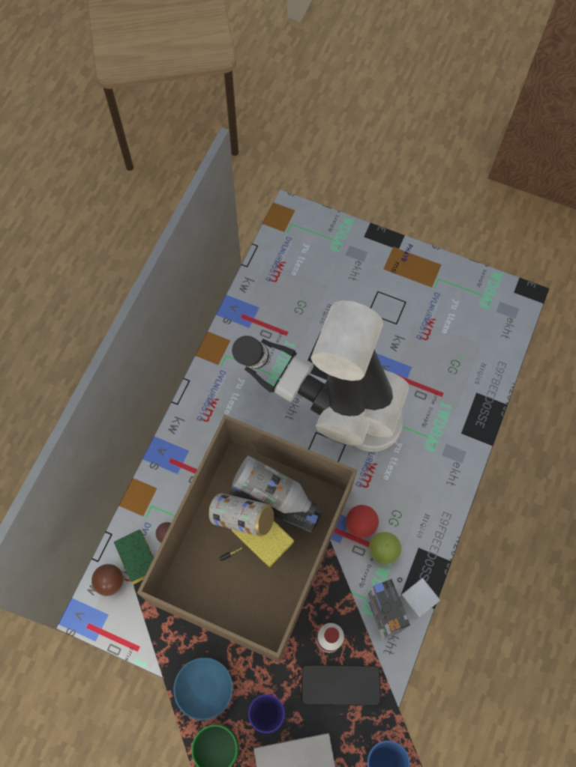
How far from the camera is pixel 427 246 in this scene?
7.037ft

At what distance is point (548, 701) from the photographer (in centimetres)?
243.8

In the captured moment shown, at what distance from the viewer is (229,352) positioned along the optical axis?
203.8cm

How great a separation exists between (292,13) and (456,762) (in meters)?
2.67

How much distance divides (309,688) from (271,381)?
2.239ft

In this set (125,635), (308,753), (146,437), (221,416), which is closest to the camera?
(308,753)

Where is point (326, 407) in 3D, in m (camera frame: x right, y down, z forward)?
(0.081, 0.049, 1.795)

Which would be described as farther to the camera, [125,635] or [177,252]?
[177,252]

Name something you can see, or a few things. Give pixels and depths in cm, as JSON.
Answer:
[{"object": "bottle", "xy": [330, 637], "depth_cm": 169.5}, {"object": "box", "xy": [387, 609], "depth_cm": 166.3}]

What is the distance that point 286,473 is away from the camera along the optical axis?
1928 mm

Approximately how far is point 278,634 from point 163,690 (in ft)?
2.63

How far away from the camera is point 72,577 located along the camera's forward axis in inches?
89.26

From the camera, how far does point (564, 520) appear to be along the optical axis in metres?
2.63

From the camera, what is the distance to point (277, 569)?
1.85 m

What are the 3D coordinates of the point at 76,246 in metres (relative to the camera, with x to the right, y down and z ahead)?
(-0.726, -0.471, 2.961)

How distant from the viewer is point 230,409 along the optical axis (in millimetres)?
1986

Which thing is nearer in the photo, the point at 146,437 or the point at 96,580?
the point at 96,580

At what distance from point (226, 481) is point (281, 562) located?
21.8 cm
